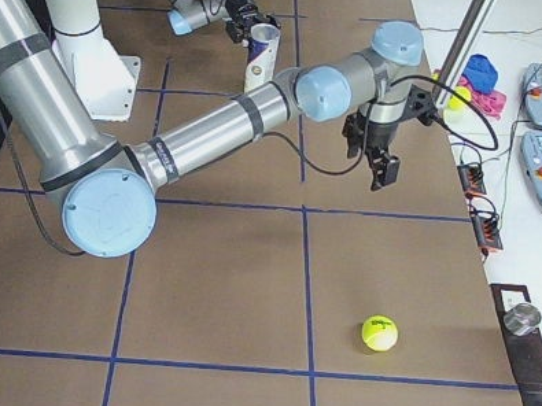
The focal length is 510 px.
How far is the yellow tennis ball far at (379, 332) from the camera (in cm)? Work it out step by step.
Real span ≈ 6.8 cm
Edge pixels: (361, 332), (397, 332)
Apparent span = 397 − 361 = 36 px
Depth = focal length × real span / apparent span = 510 × 6.8 / 36 = 96.3 cm
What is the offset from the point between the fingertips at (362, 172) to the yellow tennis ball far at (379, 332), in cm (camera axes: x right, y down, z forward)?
2.8, 31.7, -1.3
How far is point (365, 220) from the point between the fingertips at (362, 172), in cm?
23.9
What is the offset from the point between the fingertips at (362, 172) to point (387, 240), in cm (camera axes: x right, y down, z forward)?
11.1, 14.5, 17.5
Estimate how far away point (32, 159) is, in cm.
132.5
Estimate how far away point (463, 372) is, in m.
1.01
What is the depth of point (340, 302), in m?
1.09
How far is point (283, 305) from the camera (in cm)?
108.9
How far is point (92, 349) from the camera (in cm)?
103.3
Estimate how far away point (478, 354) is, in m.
1.03
